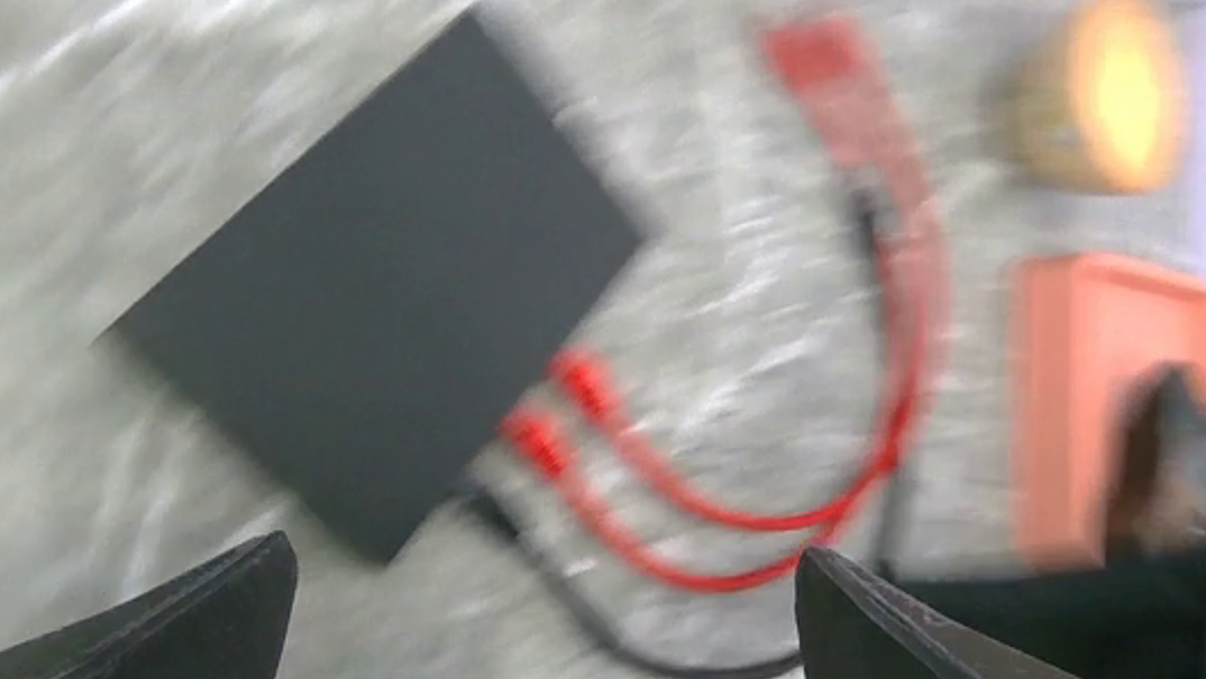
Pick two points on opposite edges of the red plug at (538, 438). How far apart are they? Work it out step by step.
Real size ≈ 2.8 cm
Edge pixels: (512, 412), (567, 467)
Size in the image = √((567 − 512)² + (467 − 412)²) = 78 px
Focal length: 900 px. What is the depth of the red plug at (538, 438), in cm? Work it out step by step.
Distance from the camera = focal length × real size ÷ size in the image = 900 × 2.8 ÷ 78 = 32.3 cm
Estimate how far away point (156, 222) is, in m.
0.251
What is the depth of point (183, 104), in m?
0.256
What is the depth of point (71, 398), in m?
0.237
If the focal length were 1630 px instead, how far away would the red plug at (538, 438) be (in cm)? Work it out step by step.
Distance from the camera = focal length × real size ÷ size in the image = 1630 × 2.8 ÷ 78 = 58.5 cm
